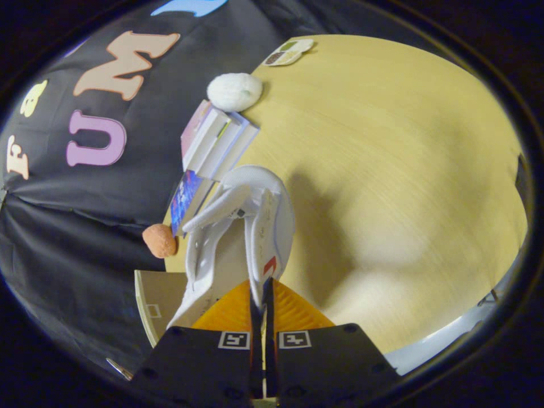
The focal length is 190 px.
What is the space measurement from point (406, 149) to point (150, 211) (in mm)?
1090

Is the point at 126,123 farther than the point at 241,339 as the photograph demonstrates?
Yes

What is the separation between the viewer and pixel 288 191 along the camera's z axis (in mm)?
284

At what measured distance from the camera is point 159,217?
3.062 feet

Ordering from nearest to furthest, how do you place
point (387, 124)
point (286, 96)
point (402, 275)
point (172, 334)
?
point (172, 334) → point (402, 275) → point (387, 124) → point (286, 96)

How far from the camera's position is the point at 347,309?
0.167 meters

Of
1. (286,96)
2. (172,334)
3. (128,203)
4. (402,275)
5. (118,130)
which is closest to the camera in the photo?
(172,334)

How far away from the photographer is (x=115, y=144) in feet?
1.793

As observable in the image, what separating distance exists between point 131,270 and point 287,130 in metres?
0.975

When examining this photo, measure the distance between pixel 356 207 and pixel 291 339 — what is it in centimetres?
17.9

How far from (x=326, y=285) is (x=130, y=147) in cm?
88.0

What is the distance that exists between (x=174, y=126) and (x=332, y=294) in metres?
0.825

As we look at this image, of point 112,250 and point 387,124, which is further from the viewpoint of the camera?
point 112,250

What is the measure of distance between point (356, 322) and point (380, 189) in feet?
0.575

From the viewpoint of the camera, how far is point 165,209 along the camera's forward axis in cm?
92.4

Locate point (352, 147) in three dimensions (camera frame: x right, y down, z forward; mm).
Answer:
(108, -86, 221)

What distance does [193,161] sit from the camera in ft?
1.252

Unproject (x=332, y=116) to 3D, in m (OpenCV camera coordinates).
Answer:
(0.097, -0.158, 0.252)

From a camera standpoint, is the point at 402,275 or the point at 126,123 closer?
the point at 402,275

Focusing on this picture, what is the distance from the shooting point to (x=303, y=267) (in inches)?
8.95

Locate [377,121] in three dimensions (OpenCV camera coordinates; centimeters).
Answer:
(14.3, -12.8, 19.8)

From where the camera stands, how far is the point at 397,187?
0.171 meters

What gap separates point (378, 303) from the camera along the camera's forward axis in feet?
0.479
